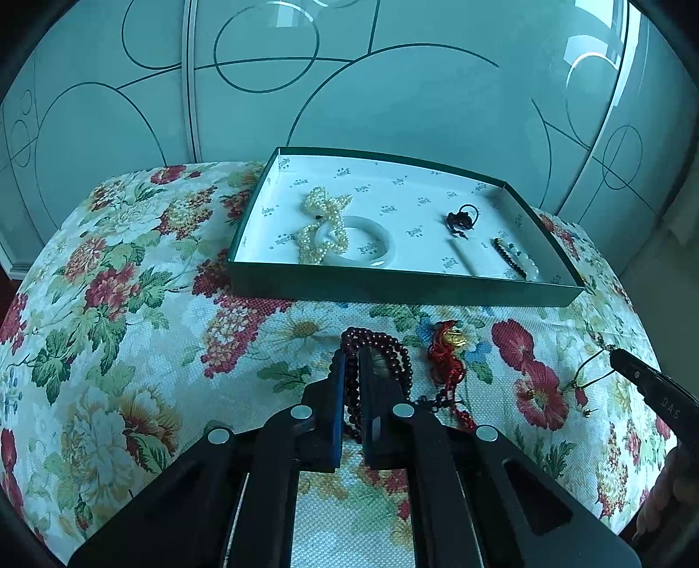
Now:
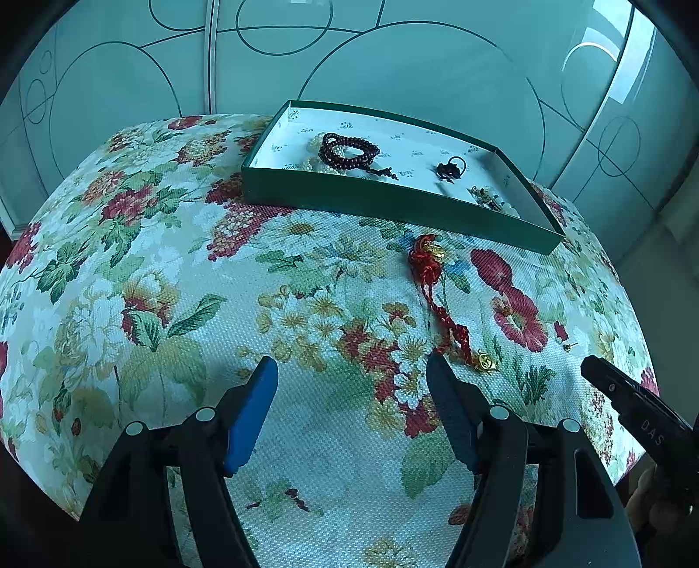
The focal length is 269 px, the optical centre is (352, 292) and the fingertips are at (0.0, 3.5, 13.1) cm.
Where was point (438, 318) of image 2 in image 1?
[461, 423]
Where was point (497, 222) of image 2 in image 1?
[518, 289]
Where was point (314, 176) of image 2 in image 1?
[314, 269]
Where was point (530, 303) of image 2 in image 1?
[552, 375]
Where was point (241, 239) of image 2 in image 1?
[238, 347]
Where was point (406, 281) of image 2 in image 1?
[425, 384]
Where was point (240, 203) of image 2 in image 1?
[232, 296]
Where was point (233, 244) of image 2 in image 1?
[230, 354]
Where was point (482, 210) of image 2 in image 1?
[504, 283]
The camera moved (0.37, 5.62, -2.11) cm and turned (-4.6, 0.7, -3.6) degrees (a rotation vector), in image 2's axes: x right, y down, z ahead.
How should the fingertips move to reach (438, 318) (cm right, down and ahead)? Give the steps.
In image 1: (461, 423)
Lens distortion: too large to triangulate
Depth by eye: about 17.2 cm
Right of the camera: about 5.8 cm
Down from the camera: about 1.8 cm
From the fingertips = (right, down, depth) - fingertips = (5.8, 1.8, 17.2) - (0.0, 3.5, 13.1) = (5.8, -1.7, 4.1) cm
Between the fingers? no
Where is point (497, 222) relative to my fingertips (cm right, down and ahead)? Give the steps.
In image 1: (518, 289)
Lens distortion: too large to triangulate
Depth by eye: about 21.6 cm
Right of the camera: about 13.4 cm
Down from the camera: about -6.5 cm
From the fingertips = (right, down, depth) - fingertips = (13.4, -6.5, 21.6) - (0.0, 3.5, 13.1) = (13.4, -10.0, 8.5) cm
Between the fingers? no
